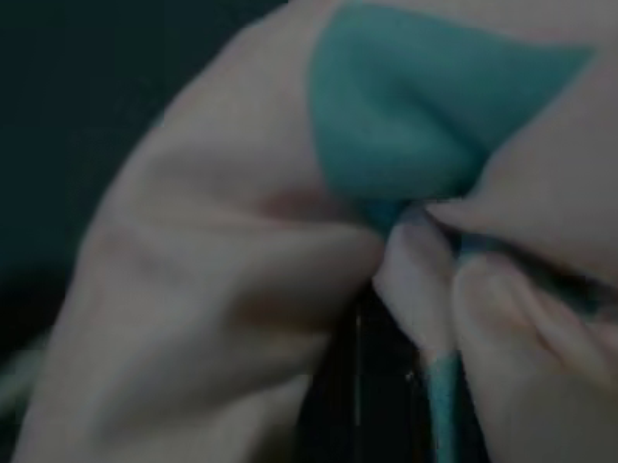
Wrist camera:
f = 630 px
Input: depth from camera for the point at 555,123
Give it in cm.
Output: 6.9 centimeters
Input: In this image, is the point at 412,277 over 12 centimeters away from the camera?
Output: nope
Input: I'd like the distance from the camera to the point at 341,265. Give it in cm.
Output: 8.7 centimeters
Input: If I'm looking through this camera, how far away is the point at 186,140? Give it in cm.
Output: 9.2 centimeters
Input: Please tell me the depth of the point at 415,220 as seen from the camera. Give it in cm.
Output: 8.8 centimeters
